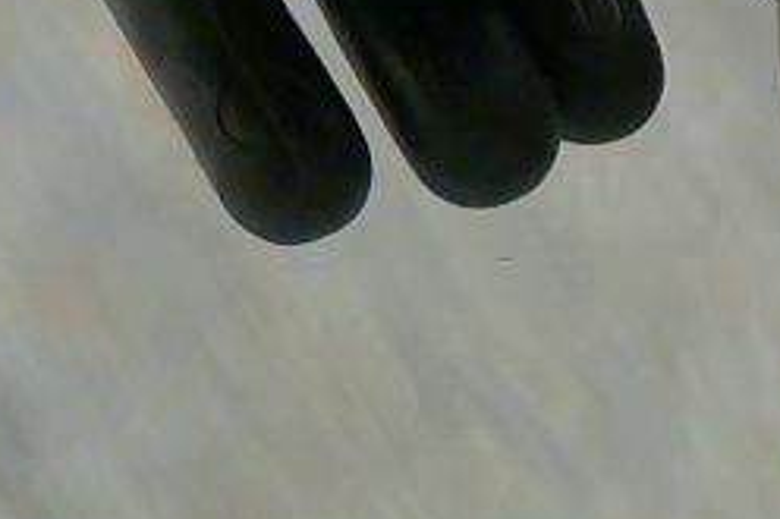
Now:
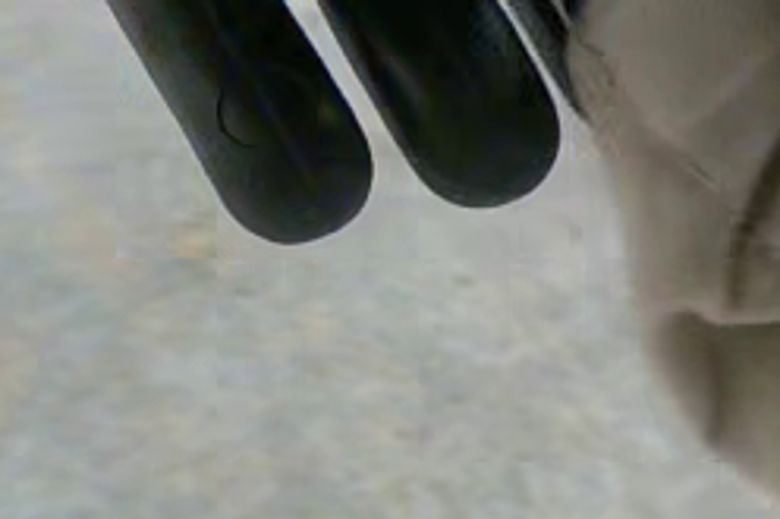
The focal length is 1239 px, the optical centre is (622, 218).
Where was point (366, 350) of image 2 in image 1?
[486, 236]
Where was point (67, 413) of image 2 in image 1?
[180, 333]
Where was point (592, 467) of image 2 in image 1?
[743, 338]
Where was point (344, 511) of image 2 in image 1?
[483, 409]
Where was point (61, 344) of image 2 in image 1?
[165, 261]
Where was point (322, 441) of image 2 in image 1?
[451, 338]
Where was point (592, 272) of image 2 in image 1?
[719, 127]
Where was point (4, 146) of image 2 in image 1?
[80, 56]
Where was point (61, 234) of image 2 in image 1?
[150, 144]
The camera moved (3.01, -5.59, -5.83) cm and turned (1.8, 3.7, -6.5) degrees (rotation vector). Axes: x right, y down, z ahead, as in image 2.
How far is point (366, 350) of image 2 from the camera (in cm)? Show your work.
Match in image 1: (486, 236)
Lens distortion: small
With the camera's turn undone = (486, 236) rotated by (-1.8, -3.7, 6.5) degrees = (401, 255)
Disparity in y = 255 - 350 = -95 px
Pixels from centre = 255 - 218 = 37 px
Depth = (focal length × move down - pixels from centre × move ahead) / disparity = (1239 × (-5.59) - 37 × (-5.83)) / (-95) = (-6926.01 - (-215.71)) / (-95) = -6710.3 / (-95) = 70.6 cm
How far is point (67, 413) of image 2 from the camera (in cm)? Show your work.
Match in image 1: (180, 333)
Lens distortion: small
With the camera's turn undone = (180, 333) rotated by (-1.8, -3.7, 6.5) degrees = (73, 319)
Disparity in y = 319 - 413 = -94 px
Pixels from centre = 319 - 218 = 101 px
Depth = (focal length × move down - pixels from centre × move ahead) / disparity = (1239 × (-5.59) - 101 × (-5.83)) / (-94) = (-6926.01 - (-588.83)) / (-94) = -6337.18 / (-94) = 67.4 cm
